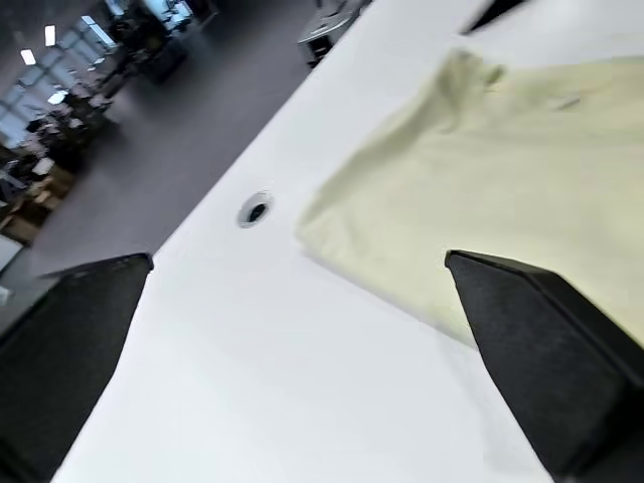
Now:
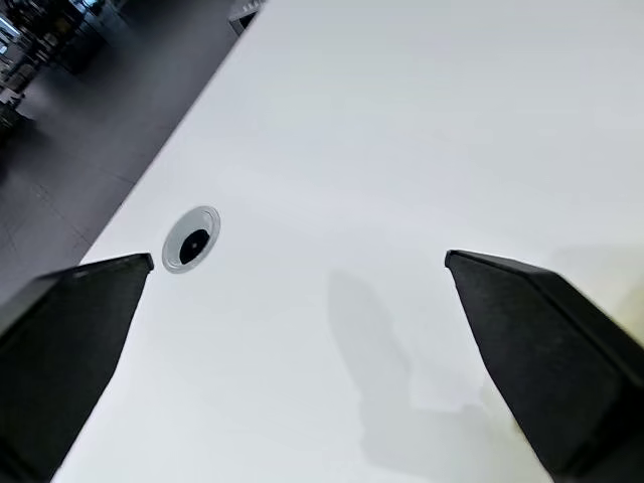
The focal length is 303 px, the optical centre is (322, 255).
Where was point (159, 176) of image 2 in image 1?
[241, 177]
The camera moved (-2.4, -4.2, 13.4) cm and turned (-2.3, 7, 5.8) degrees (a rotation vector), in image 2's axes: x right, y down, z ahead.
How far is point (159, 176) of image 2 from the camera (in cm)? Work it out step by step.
Match in image 1: (241, 177)
Lens distortion: small
Corrected for the turn = (241, 177) rotated by (2.3, -7, -5.8) degrees = (190, 171)
Parallax in x = 190 − 159 = 31 px
Pixels from centre = 190 − 322 = -132 px
Depth = (focal length × move right − pixels from centre × move ahead) ÷ parallax = (303 × (-2.4) − (-132) × 13.4) ÷ 31 = (-727.2 − (-1768.8)) ÷ 31 = 1041.6 ÷ 31 = 33.6 cm
